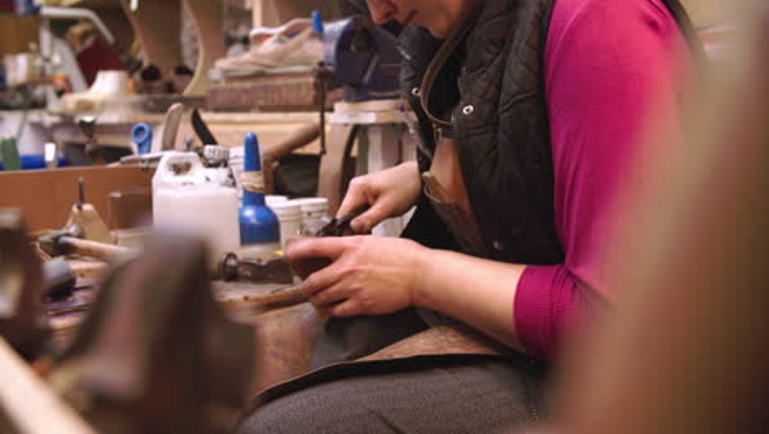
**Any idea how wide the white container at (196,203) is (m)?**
Looks like 0.12 meters.

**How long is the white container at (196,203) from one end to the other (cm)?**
Roughly 17 centimeters at its longest.

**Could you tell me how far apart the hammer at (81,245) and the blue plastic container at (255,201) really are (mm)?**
I get 274 millimeters.

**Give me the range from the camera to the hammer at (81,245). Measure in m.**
Around 1.56 meters.

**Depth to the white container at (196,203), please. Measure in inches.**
The depth is 59 inches.

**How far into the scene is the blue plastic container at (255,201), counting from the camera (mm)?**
1594 millimeters from the camera.

